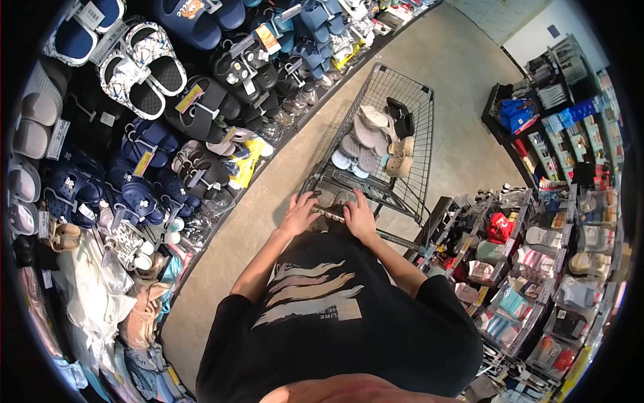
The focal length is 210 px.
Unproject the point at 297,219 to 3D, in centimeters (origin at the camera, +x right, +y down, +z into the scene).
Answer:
(-7.9, 6.9, 60.5)

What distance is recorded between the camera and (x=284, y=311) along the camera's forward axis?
27.4 cm

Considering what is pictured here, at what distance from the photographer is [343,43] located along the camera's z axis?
3.476 feet

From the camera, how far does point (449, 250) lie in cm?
128.6

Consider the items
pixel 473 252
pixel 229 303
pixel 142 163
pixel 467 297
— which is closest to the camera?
pixel 229 303

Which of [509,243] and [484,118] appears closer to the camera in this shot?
[509,243]

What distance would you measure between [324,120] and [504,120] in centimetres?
187.2

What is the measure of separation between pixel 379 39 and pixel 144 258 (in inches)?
102.91

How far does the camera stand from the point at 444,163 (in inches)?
68.32

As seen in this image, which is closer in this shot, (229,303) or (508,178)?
(229,303)

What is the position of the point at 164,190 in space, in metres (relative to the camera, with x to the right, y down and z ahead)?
(-0.933, -0.030, 0.937)

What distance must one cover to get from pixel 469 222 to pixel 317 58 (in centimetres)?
148.5

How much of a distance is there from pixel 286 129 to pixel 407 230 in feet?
4.11

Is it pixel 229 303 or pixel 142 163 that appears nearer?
pixel 229 303

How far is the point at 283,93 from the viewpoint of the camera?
1093 millimetres

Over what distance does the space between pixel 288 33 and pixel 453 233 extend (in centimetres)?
174.2

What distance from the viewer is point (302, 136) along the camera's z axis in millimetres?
1614

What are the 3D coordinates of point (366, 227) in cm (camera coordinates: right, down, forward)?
(13.0, 9.7, 61.5)

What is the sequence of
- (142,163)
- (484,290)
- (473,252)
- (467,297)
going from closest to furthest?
(142,163), (484,290), (467,297), (473,252)

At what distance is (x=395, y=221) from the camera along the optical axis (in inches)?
63.71

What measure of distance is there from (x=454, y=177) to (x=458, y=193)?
0.16 meters

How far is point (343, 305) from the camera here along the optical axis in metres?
0.28

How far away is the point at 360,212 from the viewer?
644mm
